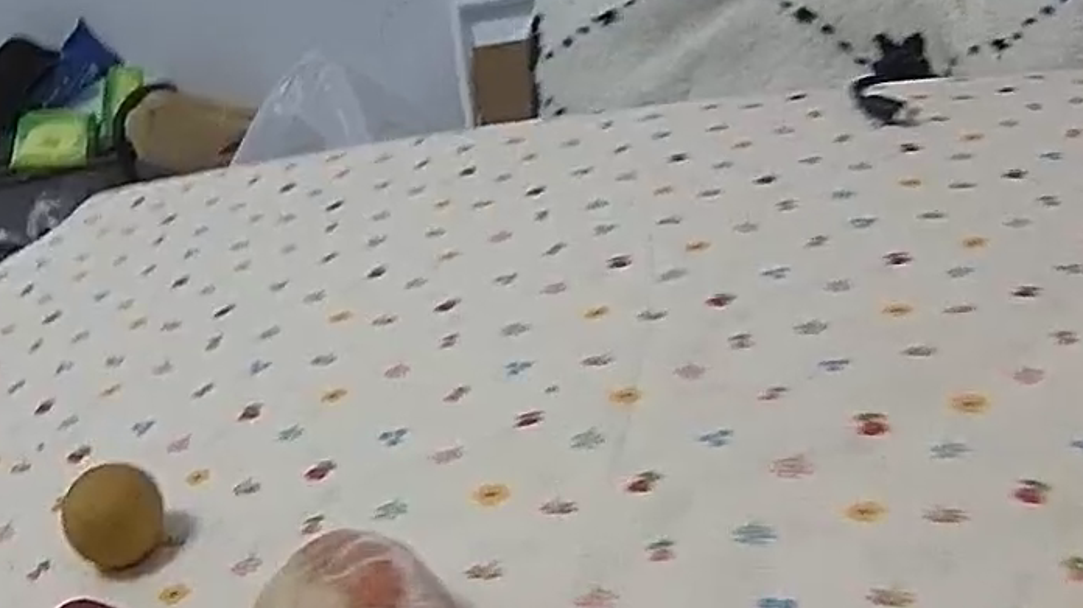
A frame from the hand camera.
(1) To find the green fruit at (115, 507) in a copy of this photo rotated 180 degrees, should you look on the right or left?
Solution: right
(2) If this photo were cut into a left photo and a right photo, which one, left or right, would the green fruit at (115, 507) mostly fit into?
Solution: left
